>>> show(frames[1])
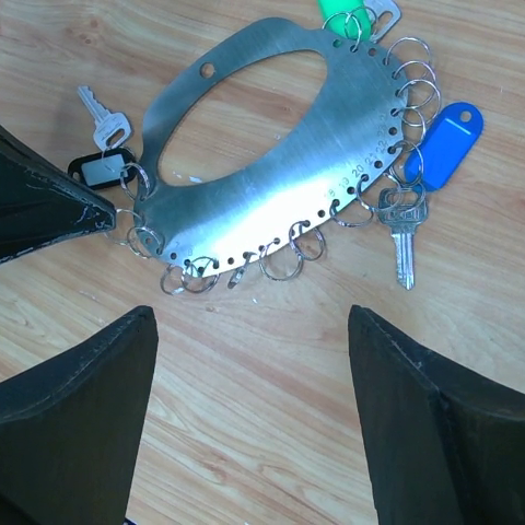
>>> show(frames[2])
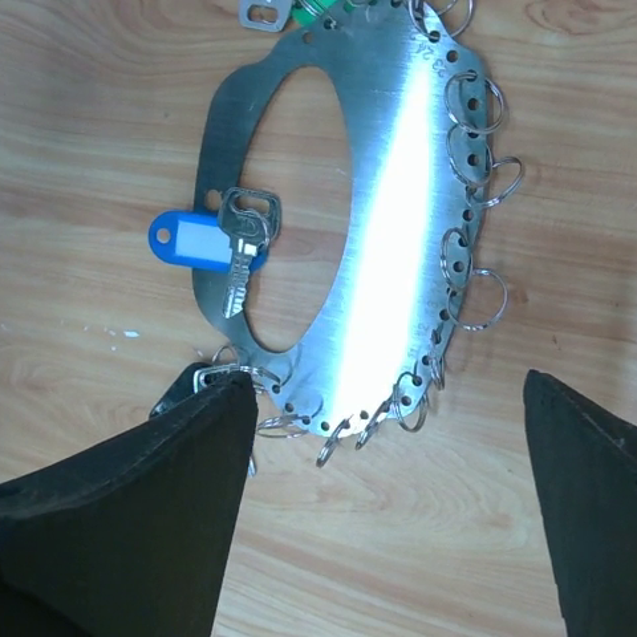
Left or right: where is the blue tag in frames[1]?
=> right
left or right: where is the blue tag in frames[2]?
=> left
